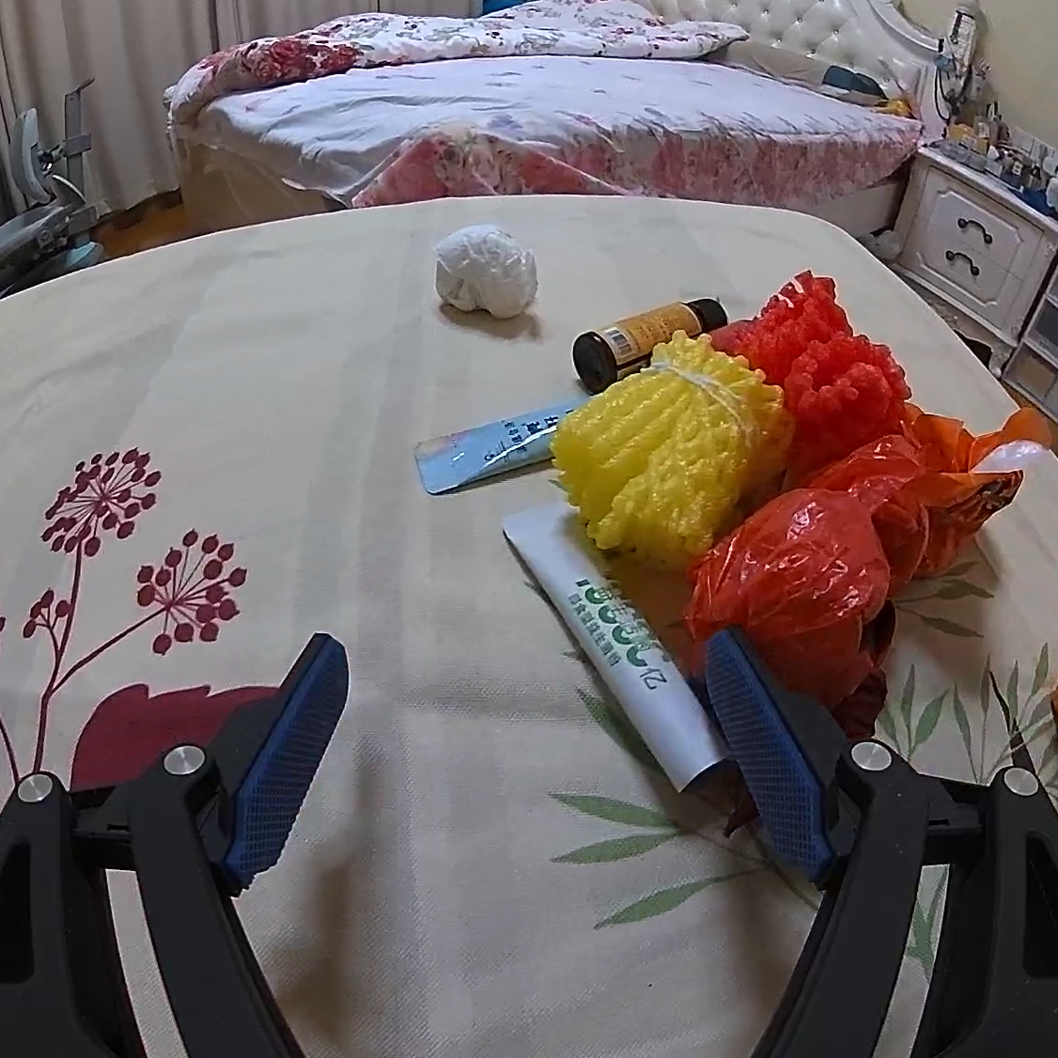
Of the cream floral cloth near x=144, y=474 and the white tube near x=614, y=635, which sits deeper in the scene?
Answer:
cream floral cloth
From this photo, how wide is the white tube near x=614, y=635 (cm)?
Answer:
1.7
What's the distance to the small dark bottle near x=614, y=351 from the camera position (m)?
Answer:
0.202
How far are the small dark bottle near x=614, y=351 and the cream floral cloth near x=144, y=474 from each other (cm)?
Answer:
18.2
